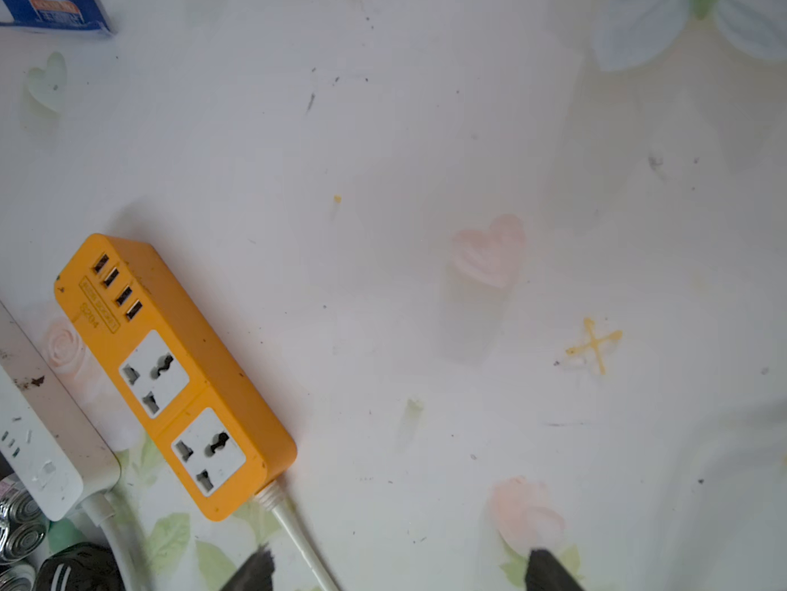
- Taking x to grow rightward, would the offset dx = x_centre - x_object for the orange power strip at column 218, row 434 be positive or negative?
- Positive
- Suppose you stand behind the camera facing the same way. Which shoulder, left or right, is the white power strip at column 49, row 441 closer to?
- Left
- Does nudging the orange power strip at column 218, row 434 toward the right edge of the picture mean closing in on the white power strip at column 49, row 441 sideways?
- No
